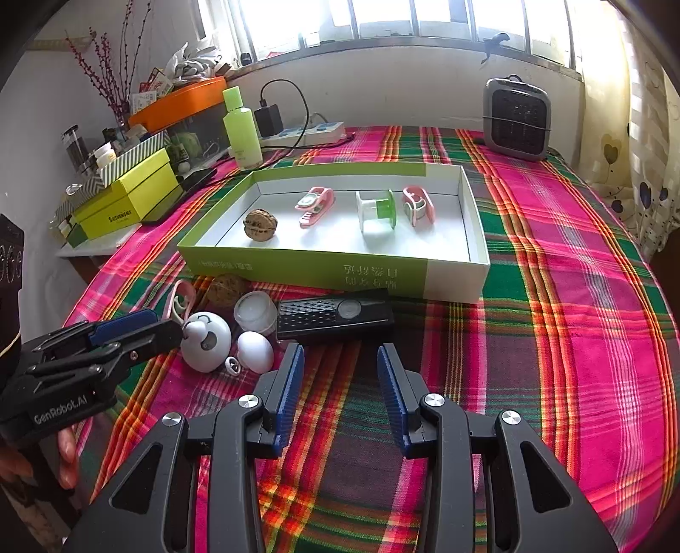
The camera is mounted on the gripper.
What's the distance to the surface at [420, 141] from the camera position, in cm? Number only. 39
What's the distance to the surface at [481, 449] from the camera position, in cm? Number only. 6
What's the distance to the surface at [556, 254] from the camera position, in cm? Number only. 17
